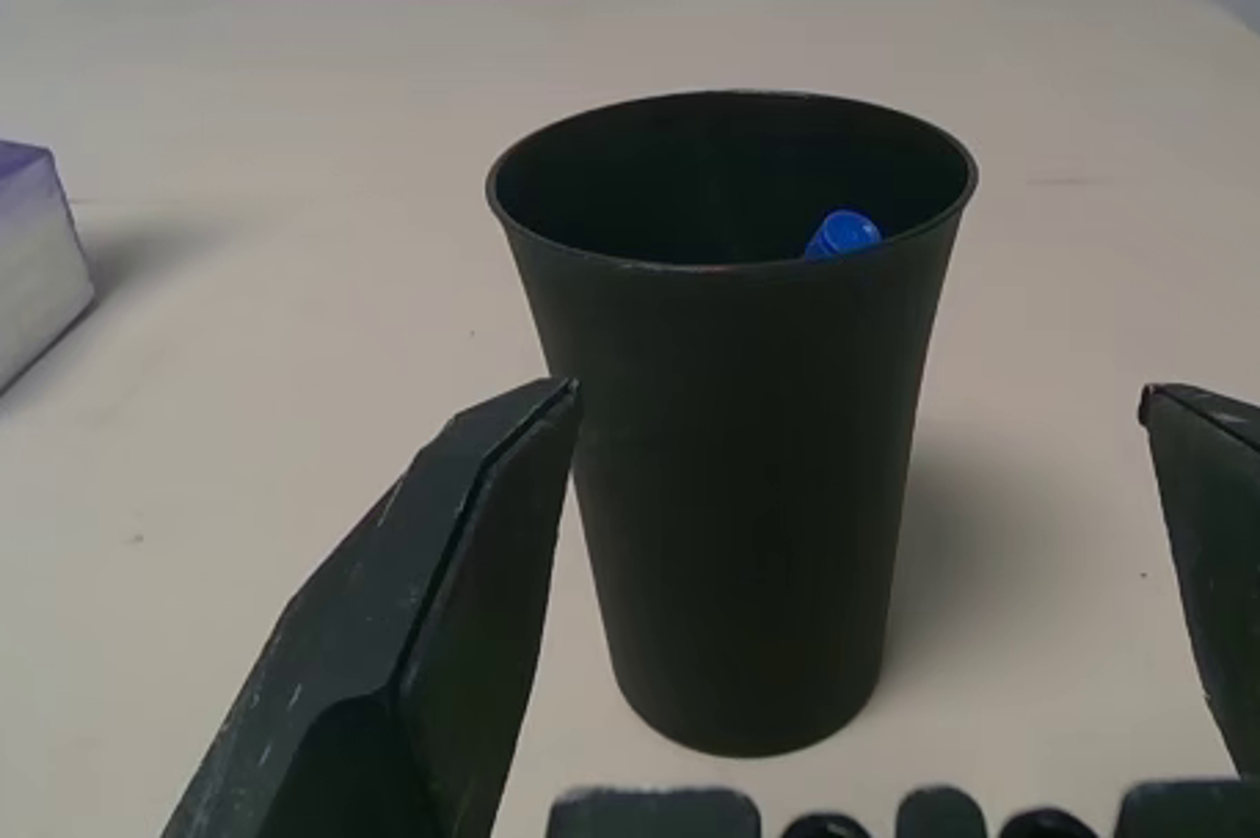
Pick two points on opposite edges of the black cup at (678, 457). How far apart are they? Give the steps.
Physical size ≈ 12.9 cm
Endpoints: (630, 702), (750, 91)
Apparent size = √((750 - 630)² + (702 - 91)²) = 623 px
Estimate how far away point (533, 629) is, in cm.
10.9
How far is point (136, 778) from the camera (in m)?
0.21
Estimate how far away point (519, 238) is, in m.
0.17
